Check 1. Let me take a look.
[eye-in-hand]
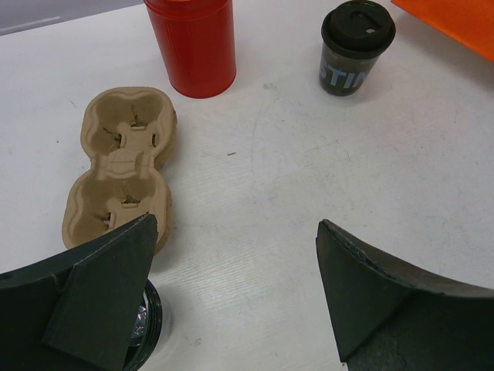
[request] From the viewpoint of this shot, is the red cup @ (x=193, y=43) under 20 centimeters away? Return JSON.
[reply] {"estimate": false}
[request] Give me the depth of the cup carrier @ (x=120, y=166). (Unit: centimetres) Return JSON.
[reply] {"estimate_cm": 33.3}
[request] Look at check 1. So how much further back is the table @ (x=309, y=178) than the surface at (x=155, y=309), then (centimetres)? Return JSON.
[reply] {"estimate_cm": 16.0}
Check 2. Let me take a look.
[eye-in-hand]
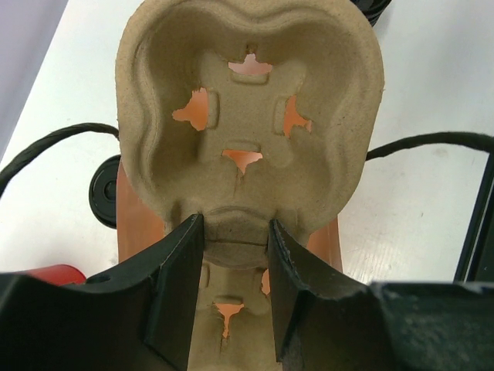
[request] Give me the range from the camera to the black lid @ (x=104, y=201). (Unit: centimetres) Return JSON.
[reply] {"estimate_cm": 35.0}
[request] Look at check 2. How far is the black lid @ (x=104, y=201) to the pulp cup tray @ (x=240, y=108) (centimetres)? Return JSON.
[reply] {"estimate_cm": 25.7}
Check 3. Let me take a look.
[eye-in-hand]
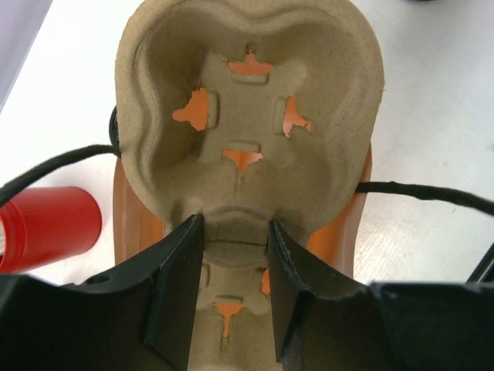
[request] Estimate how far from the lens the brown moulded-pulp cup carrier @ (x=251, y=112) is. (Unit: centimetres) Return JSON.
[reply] {"estimate_cm": 15.6}
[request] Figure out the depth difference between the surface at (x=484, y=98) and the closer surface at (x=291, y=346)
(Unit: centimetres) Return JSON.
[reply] {"estimate_cm": 29.1}
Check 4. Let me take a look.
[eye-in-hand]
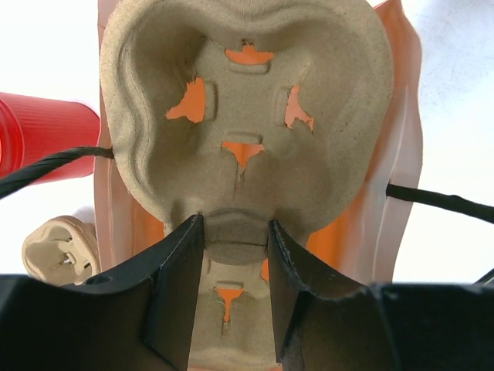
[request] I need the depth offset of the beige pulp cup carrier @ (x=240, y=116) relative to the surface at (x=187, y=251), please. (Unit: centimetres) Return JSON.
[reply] {"estimate_cm": 4.7}
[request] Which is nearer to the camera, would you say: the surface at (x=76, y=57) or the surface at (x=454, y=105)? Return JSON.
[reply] {"estimate": "surface at (x=454, y=105)"}
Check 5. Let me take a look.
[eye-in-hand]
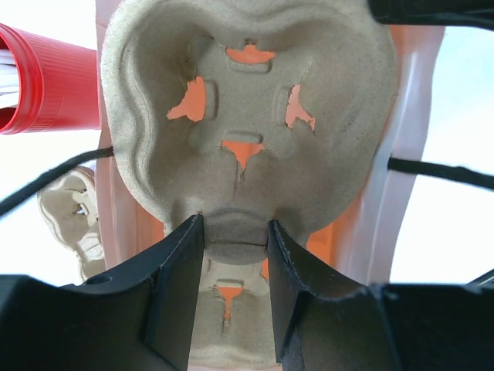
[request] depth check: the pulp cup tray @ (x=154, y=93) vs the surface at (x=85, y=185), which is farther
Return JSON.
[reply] {"estimate": "surface at (x=85, y=185)"}
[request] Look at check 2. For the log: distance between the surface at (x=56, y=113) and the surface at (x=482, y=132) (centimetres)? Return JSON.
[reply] {"estimate_cm": 63.8}
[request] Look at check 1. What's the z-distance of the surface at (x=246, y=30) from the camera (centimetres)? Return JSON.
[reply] {"estimate_cm": 51.1}
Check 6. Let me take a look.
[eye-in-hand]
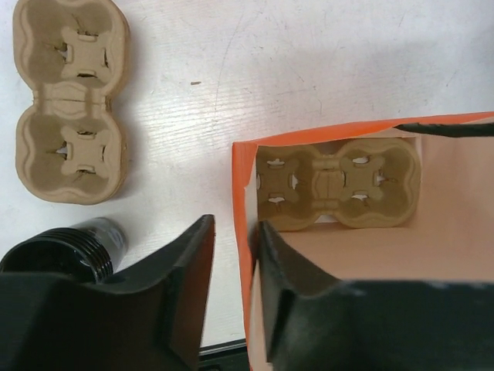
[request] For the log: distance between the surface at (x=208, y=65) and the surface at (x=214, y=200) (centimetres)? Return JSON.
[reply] {"estimate_cm": 16.6}
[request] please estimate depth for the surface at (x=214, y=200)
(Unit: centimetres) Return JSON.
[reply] {"estimate_cm": 39.1}
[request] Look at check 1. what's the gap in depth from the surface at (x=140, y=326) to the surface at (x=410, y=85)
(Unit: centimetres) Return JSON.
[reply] {"estimate_cm": 23.4}
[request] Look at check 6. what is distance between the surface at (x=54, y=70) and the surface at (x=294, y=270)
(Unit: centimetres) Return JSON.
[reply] {"estimate_cm": 36.1}
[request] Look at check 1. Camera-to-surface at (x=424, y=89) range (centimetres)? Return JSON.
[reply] {"estimate_cm": 45.3}
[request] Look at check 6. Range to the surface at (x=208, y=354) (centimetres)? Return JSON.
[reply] {"estimate_cm": 41.9}
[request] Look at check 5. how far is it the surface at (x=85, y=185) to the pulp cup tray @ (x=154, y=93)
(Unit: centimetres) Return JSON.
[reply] {"estimate_cm": 31.9}
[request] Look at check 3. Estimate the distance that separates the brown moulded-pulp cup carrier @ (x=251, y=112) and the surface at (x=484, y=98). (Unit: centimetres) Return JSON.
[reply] {"estimate_cm": 35.2}
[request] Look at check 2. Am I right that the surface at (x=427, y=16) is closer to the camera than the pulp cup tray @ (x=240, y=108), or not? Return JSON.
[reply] {"estimate": false}
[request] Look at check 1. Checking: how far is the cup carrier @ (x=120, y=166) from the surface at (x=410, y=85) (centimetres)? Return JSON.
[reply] {"estimate_cm": 42.8}
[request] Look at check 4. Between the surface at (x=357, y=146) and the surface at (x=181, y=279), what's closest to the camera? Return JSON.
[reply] {"estimate": "surface at (x=181, y=279)"}
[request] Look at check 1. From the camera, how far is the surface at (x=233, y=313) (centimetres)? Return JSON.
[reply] {"estimate_cm": 33.1}
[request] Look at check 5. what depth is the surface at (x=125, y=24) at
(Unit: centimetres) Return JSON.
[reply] {"estimate_cm": 9.9}
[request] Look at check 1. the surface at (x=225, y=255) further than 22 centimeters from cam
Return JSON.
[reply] {"estimate": true}
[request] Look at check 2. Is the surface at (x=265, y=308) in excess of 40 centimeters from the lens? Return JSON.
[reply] {"estimate": false}
